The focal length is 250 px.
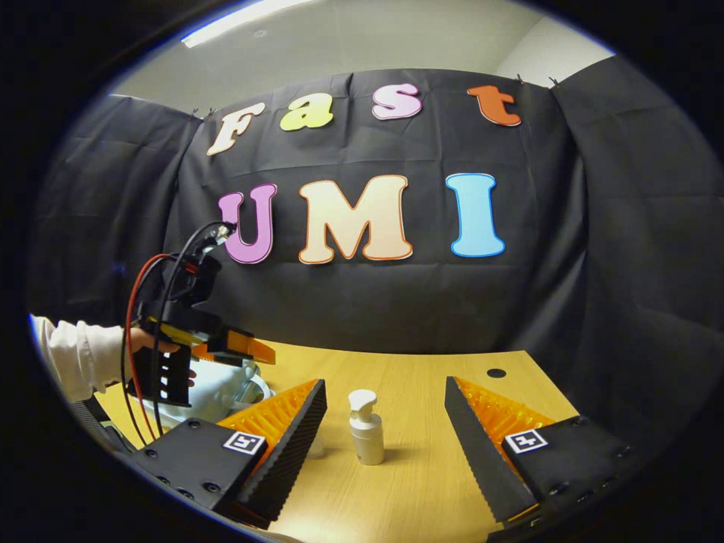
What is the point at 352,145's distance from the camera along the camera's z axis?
31.98 inches

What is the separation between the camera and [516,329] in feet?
2.19

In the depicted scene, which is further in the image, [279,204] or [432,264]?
[279,204]

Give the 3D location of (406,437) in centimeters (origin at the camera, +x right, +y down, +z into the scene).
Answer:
(7.4, 36.2, 35.7)

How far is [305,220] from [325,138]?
0.41m

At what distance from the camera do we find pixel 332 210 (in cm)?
77.9

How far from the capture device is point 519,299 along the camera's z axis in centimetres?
64.9

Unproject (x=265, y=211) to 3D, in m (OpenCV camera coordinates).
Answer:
(-0.355, -0.245, 0.802)

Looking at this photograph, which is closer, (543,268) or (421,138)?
(543,268)

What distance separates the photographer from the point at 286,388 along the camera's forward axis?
557 mm

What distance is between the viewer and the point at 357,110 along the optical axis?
2.687ft

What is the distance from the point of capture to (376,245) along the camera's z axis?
741mm

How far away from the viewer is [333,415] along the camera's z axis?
44.2 cm

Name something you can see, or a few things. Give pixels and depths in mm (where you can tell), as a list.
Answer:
- suitcase (211, 392)
- white sleeve (75, 354)
- white pump bottle (366, 428): 265 mm
- small white tube (317, 449): 329 mm

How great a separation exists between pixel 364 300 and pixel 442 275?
0.26m

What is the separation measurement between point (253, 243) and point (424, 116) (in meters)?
0.85

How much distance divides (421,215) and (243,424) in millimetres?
739
